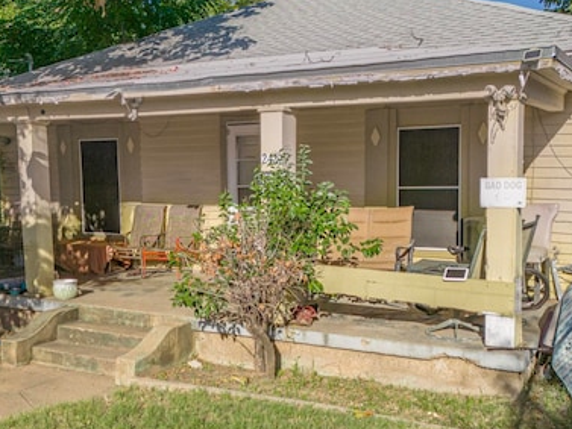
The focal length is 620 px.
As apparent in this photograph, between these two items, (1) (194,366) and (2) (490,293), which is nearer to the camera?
(2) (490,293)

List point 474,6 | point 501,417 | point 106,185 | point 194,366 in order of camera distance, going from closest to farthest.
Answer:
point 501,417
point 194,366
point 474,6
point 106,185

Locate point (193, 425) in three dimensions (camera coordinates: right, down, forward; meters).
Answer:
(-0.72, 1.64, 4.82)

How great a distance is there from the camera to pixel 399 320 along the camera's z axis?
21.6ft

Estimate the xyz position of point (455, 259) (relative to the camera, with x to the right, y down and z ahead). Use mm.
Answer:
(2144, 577, 7980)

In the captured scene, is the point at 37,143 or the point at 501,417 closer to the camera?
the point at 501,417

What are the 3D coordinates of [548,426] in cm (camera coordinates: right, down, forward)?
(201, 163, 486)

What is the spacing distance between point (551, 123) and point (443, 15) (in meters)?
2.32

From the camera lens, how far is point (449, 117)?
8.32m

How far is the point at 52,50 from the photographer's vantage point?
653 inches

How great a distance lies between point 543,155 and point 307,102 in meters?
3.33

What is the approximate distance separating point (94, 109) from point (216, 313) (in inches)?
129

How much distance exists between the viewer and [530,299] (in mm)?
7574

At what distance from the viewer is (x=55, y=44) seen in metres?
16.6

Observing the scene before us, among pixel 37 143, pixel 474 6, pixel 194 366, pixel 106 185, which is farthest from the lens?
pixel 106 185

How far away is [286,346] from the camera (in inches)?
244

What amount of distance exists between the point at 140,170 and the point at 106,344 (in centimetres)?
430

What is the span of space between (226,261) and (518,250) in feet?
8.52

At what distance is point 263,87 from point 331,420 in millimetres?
3381

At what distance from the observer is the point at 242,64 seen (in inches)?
339

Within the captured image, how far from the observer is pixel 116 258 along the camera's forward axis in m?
9.68

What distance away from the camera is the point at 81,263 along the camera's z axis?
9.53 meters

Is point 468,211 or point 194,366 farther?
point 468,211
